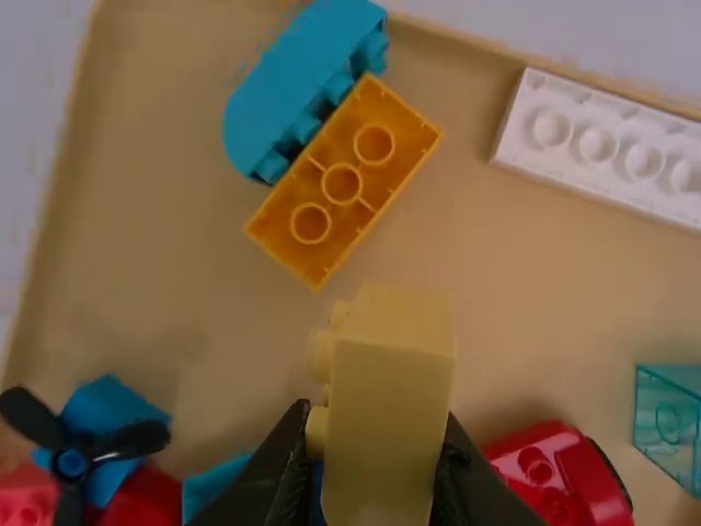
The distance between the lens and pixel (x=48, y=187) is 16.5 cm.
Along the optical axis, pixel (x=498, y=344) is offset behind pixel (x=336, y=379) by 9.0 cm.
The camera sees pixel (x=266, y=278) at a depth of 16.6 cm.
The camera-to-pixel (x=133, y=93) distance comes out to 16.3 cm.
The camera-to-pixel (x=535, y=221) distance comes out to 15.9 cm.
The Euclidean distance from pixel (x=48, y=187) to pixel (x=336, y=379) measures 15.6 cm.
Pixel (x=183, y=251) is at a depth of 16.7 cm.
